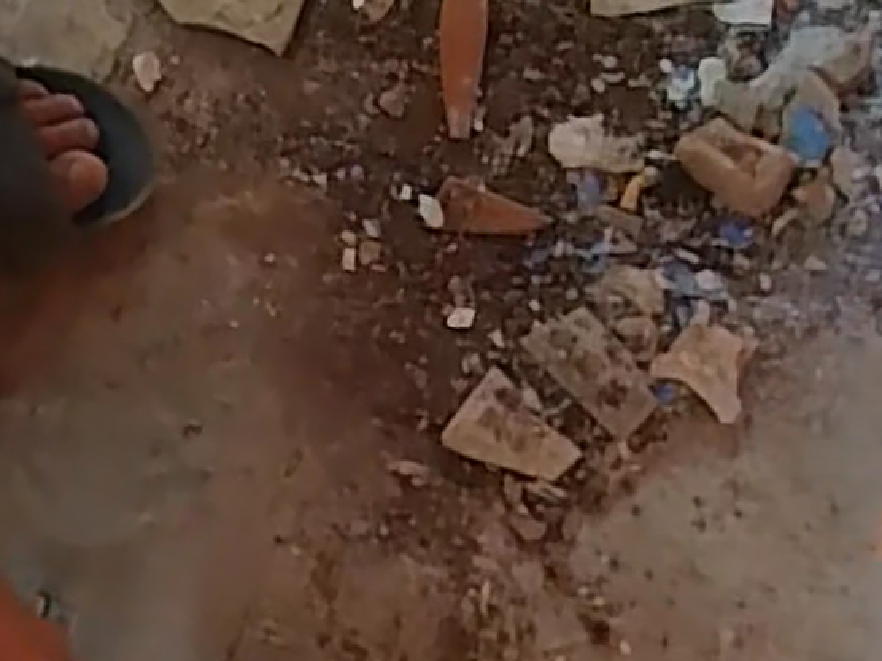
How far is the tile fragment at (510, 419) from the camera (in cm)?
57.0
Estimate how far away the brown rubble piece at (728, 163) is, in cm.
60.5
